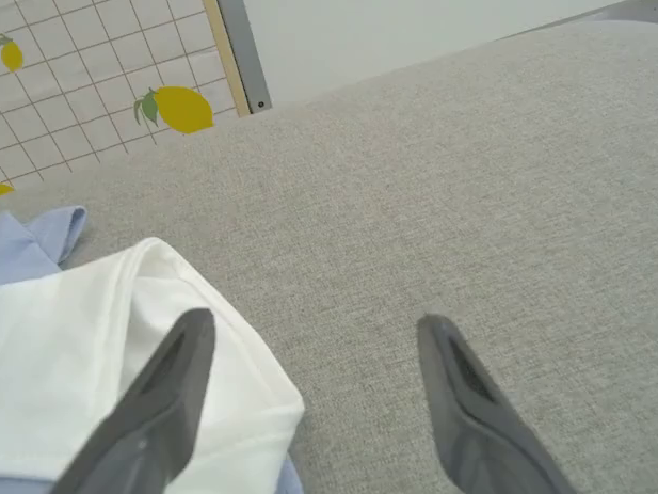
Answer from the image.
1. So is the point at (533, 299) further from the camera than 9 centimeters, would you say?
yes
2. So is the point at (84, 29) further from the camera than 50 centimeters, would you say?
yes
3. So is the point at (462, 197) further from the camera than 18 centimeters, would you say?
yes
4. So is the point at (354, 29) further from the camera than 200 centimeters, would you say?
no
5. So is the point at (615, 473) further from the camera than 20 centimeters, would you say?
no
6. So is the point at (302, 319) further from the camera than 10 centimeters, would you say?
yes
